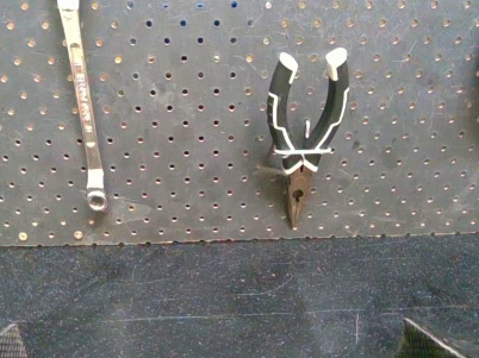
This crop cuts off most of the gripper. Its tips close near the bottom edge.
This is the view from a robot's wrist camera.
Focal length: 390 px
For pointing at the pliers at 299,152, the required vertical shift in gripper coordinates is down.
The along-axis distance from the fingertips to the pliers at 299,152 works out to 22.5 centimeters.
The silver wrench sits 25.2 centimeters from the gripper's fingertips.
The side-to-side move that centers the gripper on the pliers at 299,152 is 6.4 centimeters to the right.
